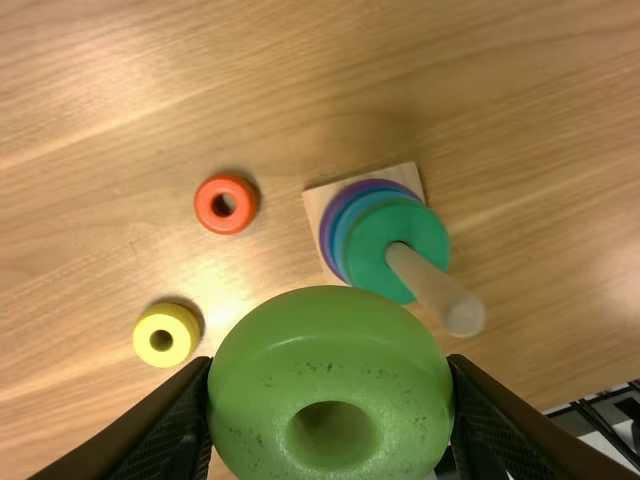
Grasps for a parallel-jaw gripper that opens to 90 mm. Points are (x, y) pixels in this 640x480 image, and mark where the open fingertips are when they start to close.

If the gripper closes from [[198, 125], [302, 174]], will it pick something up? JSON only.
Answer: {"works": false, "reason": "misses"}

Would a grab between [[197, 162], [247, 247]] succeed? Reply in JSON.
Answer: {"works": true}

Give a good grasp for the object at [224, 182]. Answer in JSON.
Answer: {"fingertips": [[205, 163], [248, 241]]}

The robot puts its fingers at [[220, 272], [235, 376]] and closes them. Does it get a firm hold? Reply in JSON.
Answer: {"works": false, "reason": "misses"}

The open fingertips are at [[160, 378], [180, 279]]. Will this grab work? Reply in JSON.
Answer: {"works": true}

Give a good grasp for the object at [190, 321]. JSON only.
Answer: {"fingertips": [[133, 303], [207, 355]]}

